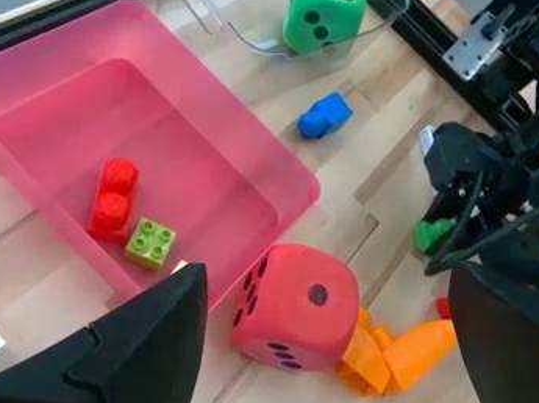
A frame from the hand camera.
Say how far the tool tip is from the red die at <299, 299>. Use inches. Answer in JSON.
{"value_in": 11.1}
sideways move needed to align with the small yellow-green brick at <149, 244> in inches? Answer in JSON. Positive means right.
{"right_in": -4.9}
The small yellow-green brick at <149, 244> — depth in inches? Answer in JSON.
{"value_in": 16.2}
